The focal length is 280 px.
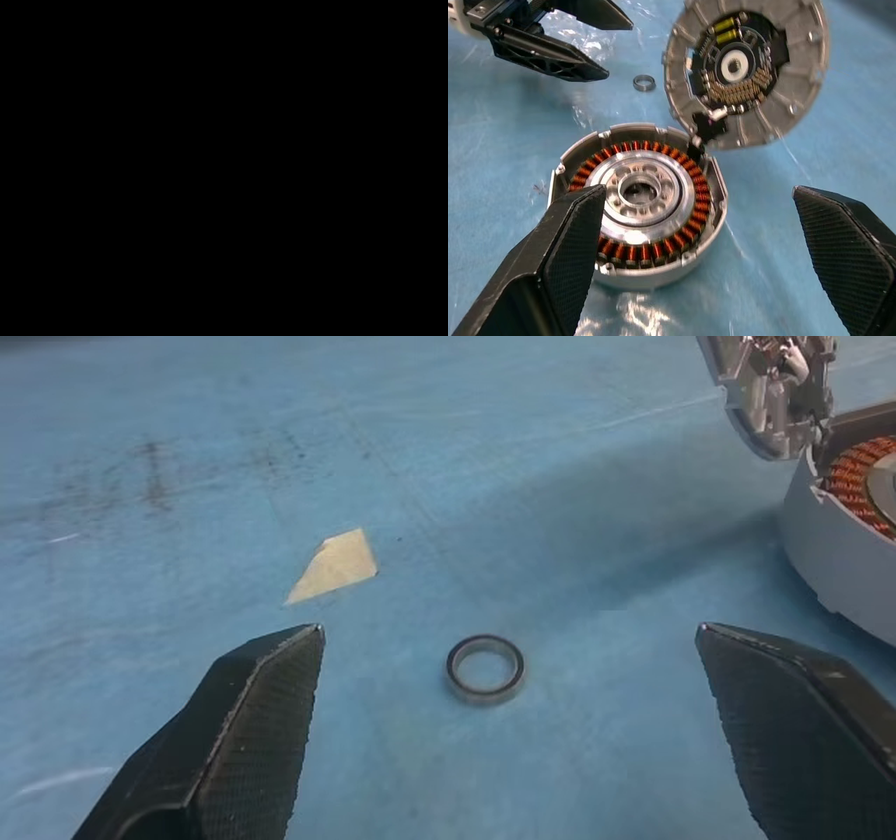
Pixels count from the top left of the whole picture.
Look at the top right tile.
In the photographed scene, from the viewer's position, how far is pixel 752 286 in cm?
15.1

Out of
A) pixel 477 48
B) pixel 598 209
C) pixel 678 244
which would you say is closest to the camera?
pixel 598 209

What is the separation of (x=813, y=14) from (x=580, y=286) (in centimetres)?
14.0

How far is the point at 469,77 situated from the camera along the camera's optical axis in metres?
0.25

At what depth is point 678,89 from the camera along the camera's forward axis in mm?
170

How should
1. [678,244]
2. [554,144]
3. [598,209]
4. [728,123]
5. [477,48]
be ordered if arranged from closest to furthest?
[598,209], [678,244], [728,123], [554,144], [477,48]

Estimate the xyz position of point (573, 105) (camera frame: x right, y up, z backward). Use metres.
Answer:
(-0.080, 0.054, -0.232)

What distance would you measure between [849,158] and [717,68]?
0.14 m

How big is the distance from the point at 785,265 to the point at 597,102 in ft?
0.62

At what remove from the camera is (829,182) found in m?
0.20

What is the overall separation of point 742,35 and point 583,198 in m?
0.12

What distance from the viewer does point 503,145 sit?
200 millimetres

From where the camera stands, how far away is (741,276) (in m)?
0.15

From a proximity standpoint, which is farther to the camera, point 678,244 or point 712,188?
point 712,188

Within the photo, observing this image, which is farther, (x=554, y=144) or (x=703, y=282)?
(x=554, y=144)

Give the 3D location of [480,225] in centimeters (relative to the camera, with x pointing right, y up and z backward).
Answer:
(-11.1, -3.3, -16.1)

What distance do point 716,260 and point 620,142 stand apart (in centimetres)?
9.1

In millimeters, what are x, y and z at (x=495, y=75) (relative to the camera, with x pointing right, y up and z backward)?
(-160, 88, -252)

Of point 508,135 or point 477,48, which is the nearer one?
point 508,135

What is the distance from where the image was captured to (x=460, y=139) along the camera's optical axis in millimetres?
201

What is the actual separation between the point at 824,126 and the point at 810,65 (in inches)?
5.42

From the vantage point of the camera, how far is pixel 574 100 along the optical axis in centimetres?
23.7

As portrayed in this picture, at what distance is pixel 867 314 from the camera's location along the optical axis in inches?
2.56
